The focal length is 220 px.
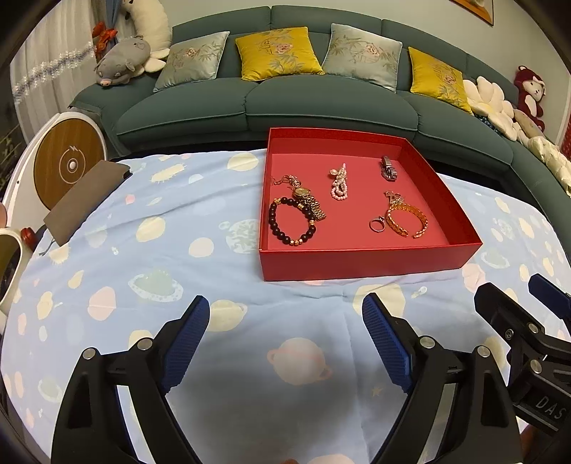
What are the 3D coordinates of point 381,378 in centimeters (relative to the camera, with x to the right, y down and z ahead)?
(7.9, 11.6, 14.7)

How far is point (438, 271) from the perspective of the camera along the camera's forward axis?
209 millimetres

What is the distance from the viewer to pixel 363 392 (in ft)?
0.462

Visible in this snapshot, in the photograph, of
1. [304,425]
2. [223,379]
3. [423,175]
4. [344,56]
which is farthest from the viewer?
[344,56]

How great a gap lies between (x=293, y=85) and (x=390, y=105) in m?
0.411

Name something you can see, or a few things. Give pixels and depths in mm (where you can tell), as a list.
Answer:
- gold watch (309,202): 265 mm
- small trinket (393,196): 289 mm
- pink pearl strand (339,182)
- thin chain (289,178)
- silver watch (389,168): 311 mm
- sofa (332,107): 709 mm

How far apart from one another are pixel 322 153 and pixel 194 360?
34.6 centimetres

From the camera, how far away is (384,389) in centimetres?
14.0

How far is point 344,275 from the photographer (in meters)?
0.200

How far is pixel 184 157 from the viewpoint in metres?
0.359

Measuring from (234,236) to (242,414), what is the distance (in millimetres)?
181

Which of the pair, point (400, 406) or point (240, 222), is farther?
point (240, 222)

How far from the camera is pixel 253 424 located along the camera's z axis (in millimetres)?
125

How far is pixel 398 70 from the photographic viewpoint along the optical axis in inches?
34.07

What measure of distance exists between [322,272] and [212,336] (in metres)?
0.113

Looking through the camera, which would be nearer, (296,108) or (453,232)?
(453,232)

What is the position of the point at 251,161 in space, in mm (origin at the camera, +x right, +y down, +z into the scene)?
(-57, -127, 339)

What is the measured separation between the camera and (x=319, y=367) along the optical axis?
15.7 cm
